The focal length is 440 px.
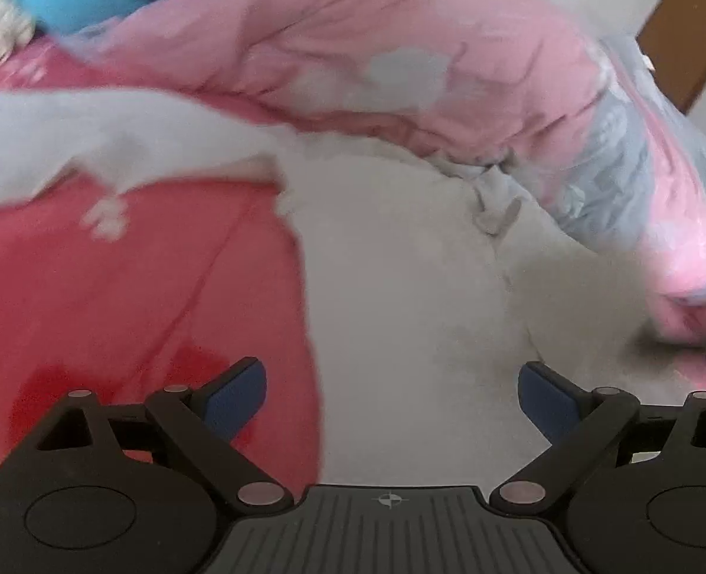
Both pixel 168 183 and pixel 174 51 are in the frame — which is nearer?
pixel 168 183

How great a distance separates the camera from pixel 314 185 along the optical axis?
347mm

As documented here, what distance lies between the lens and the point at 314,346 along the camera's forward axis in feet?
0.75

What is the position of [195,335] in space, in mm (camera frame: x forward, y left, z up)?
(200, 75, -23)

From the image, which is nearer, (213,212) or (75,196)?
(75,196)

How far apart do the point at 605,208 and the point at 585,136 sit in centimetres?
10.3

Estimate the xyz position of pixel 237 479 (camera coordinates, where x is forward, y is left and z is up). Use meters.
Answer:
(0.070, 0.020, -0.033)

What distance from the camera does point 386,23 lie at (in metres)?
0.37

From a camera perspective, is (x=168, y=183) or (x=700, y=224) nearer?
(x=168, y=183)

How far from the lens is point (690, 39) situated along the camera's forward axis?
1.65 meters

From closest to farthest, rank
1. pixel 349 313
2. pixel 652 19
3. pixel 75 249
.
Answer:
1. pixel 75 249
2. pixel 349 313
3. pixel 652 19

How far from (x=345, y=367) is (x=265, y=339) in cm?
4.3

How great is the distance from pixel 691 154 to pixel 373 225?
627 mm

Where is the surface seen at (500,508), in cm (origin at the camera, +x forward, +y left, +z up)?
(6.1, -2.2, -3.5)

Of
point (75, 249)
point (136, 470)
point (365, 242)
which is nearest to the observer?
point (136, 470)

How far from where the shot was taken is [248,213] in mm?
290

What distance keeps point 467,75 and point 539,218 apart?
7.10 inches

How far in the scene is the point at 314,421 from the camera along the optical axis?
0.642ft

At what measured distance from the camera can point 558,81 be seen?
0.41 m

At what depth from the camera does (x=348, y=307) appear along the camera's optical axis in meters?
0.26

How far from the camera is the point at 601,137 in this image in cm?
44.2

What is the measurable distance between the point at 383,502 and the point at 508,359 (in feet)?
0.81

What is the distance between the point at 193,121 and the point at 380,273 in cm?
18.1
